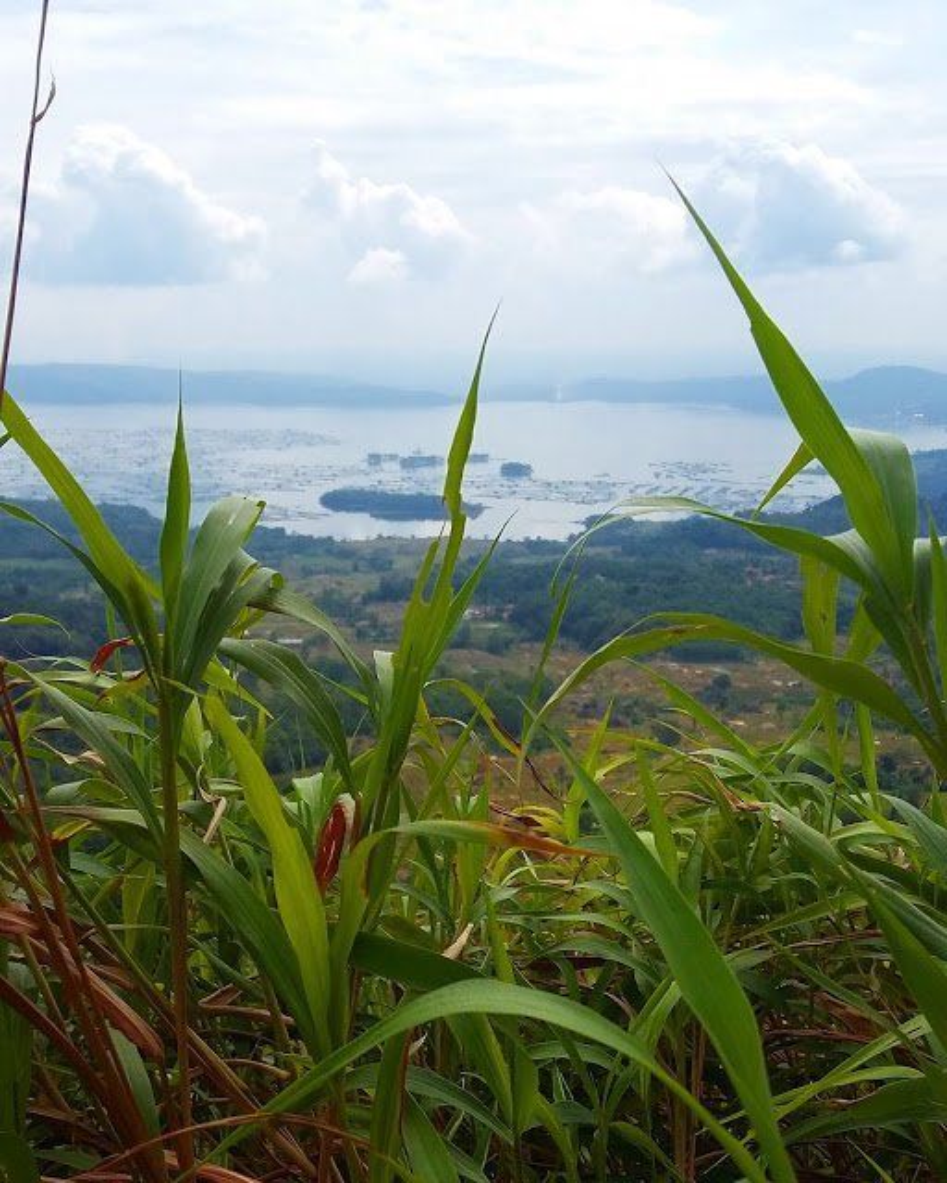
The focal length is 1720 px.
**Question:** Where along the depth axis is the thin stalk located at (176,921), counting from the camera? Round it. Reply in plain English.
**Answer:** The distance between the camera and the thin stalk located at (176,921) comes out to 1.5 m.

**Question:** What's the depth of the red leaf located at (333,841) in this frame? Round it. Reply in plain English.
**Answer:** The red leaf located at (333,841) has a depth from the camera of 1.6 m.

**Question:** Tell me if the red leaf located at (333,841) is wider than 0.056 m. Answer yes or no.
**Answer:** no

